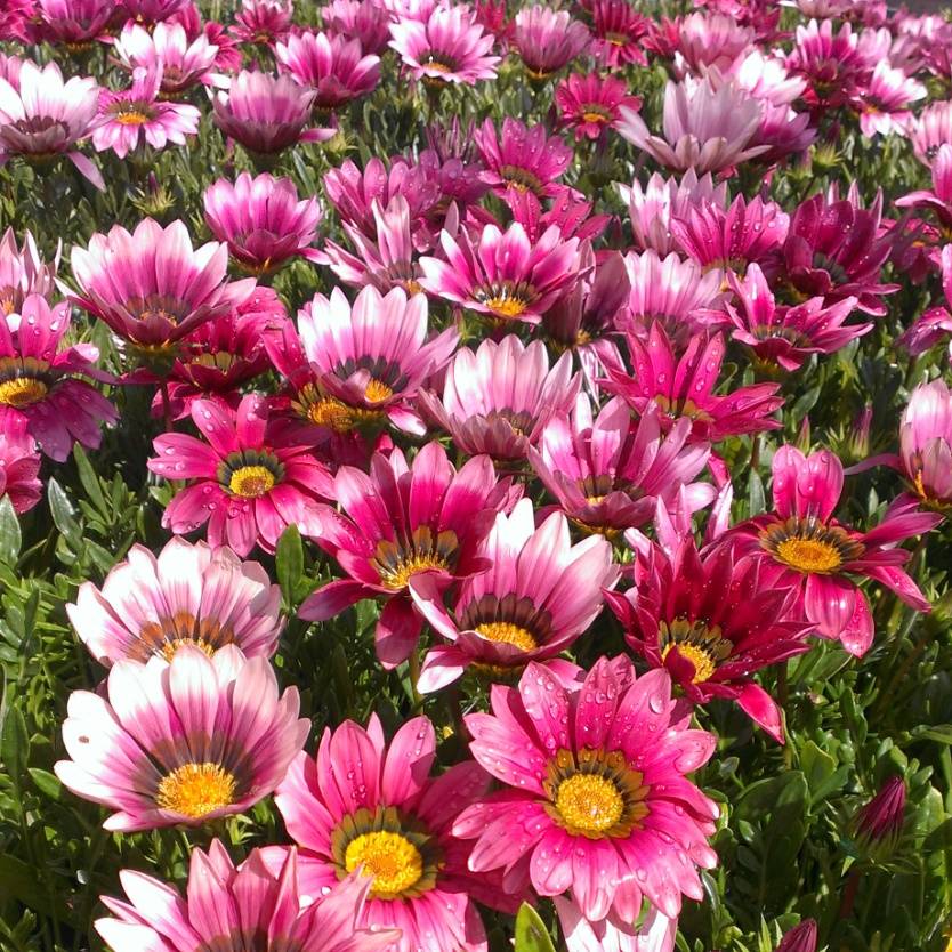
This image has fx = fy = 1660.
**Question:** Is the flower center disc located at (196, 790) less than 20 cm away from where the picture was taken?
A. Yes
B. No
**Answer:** B

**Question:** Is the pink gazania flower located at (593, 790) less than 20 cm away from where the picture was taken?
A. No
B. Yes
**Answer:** A

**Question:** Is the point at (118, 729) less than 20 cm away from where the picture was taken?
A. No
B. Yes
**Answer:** A

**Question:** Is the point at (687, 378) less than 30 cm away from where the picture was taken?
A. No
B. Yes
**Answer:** A

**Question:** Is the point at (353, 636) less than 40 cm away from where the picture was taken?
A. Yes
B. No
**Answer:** B

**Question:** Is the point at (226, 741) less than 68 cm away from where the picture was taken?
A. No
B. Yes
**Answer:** B

